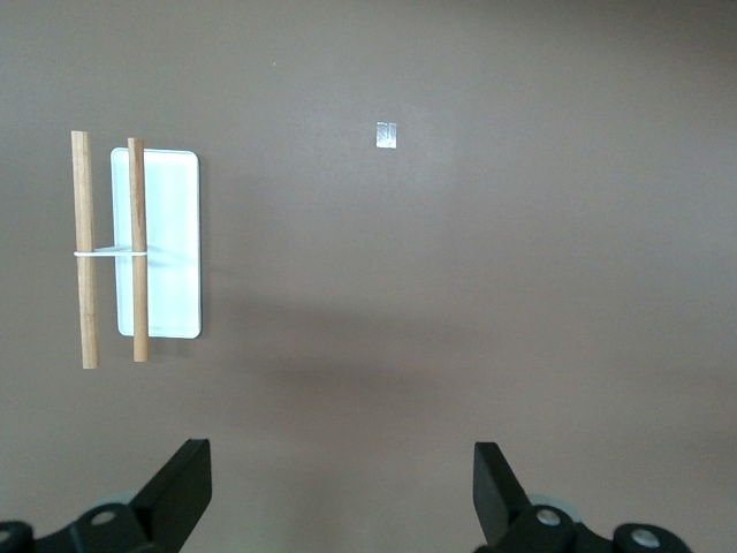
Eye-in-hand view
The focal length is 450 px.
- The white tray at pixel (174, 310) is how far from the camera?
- approx. 0.581 m
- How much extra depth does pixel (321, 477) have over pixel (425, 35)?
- approx. 0.088 m
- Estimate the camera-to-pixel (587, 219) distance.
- approx. 0.577 m
